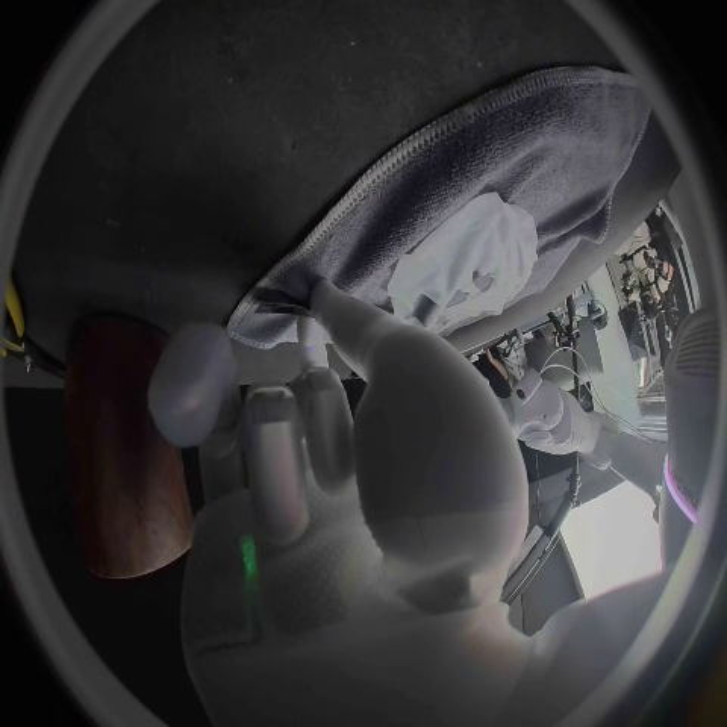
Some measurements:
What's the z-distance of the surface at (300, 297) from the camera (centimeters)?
11.9 cm

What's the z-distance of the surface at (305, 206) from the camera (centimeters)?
7.1 cm

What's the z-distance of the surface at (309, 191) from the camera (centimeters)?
6.6 cm

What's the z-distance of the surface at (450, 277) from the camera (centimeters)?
14.3 cm

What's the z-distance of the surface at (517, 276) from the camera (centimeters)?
17.2 cm

